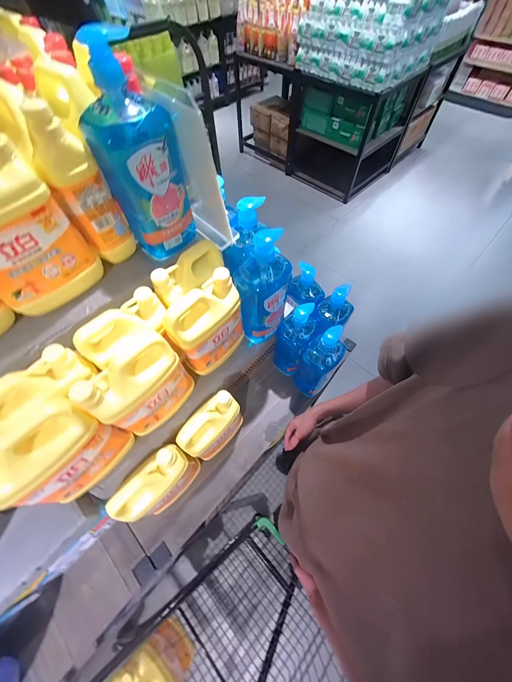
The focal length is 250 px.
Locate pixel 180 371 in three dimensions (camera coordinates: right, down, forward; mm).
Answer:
(-136, 56, 448)

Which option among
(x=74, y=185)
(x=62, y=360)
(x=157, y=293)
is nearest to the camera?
(x=74, y=185)

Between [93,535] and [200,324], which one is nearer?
[200,324]

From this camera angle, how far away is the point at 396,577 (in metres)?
0.232

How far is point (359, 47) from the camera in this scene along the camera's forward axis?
1646 millimetres

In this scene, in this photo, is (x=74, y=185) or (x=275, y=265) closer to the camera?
(x=74, y=185)

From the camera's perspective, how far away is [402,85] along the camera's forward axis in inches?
72.08

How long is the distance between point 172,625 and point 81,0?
5.262ft

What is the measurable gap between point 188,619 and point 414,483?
3.327 feet

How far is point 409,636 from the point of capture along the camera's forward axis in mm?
204

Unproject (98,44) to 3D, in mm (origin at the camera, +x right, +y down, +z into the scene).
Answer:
(-169, -319, 266)

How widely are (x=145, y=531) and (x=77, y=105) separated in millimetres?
814

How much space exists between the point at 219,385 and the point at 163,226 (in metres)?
0.357

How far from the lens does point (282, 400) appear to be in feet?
2.423

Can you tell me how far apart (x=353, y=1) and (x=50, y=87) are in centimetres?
243.4

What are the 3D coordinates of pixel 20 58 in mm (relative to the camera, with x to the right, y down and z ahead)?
(-324, -389, 340)

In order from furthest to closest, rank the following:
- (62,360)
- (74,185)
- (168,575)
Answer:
(168,575)
(62,360)
(74,185)

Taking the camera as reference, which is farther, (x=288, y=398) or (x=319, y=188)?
(x=319, y=188)

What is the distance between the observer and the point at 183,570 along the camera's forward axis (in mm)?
1138

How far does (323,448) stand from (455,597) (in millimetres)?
293

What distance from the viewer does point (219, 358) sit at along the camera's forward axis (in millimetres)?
539

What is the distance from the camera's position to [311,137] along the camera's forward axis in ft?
7.211

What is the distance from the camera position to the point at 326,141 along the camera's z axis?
215.1cm
